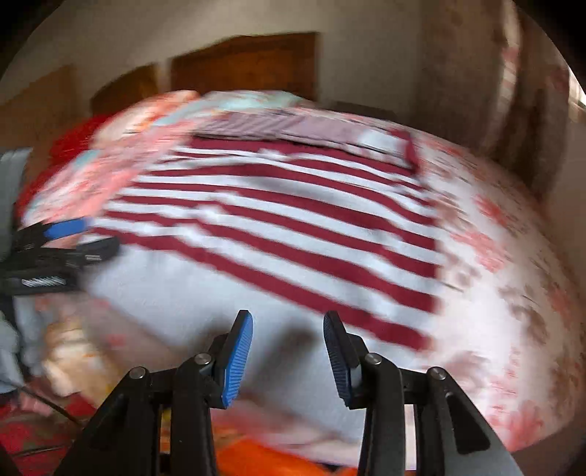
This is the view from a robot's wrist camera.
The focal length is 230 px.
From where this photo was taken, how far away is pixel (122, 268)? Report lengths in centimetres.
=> 13.4 centimetres
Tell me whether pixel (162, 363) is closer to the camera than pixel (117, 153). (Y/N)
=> Y
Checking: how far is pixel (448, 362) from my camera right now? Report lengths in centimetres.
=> 9.3 centimetres
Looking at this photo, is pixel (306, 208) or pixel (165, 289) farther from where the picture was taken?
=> pixel (306, 208)
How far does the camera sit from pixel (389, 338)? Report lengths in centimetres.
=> 10.6 centimetres
